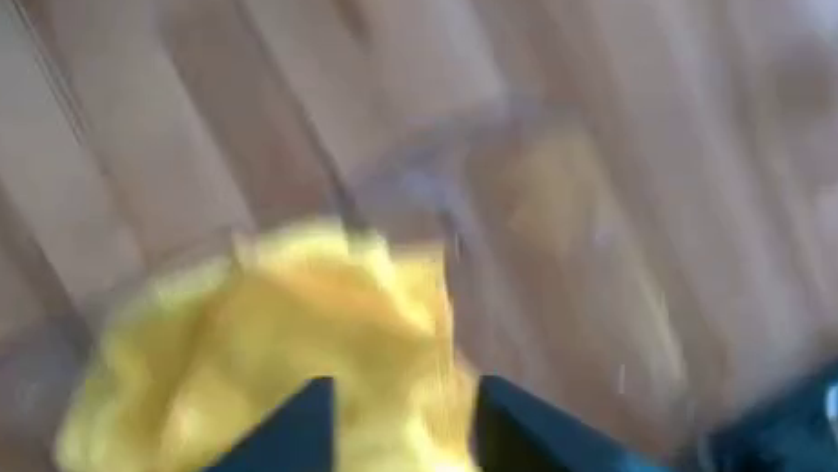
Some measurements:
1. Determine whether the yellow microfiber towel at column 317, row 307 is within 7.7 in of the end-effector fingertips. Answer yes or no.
yes
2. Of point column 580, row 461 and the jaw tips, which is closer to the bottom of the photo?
point column 580, row 461
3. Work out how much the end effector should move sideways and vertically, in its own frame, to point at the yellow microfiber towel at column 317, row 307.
1.1 in to the left and 1.1 in down
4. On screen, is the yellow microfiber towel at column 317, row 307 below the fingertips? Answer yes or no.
no
